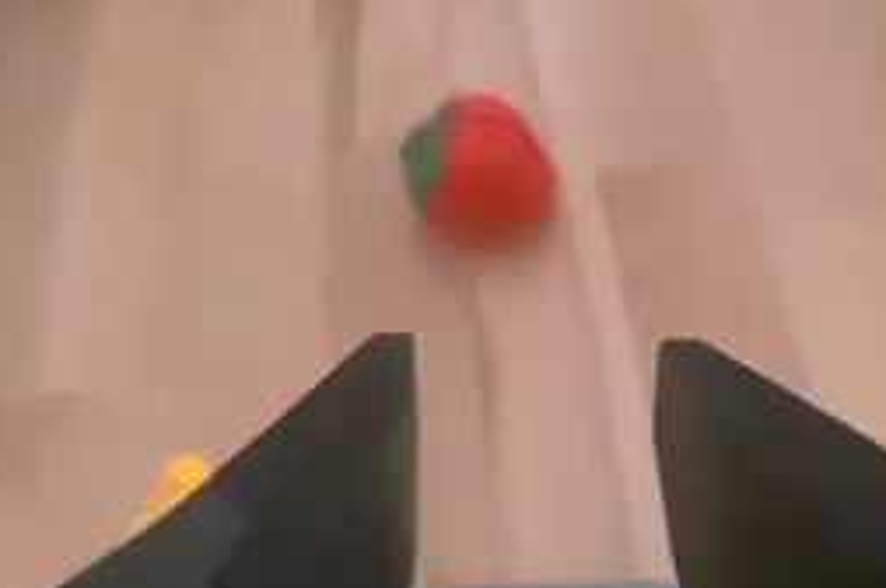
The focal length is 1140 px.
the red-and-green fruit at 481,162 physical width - 0.043 m
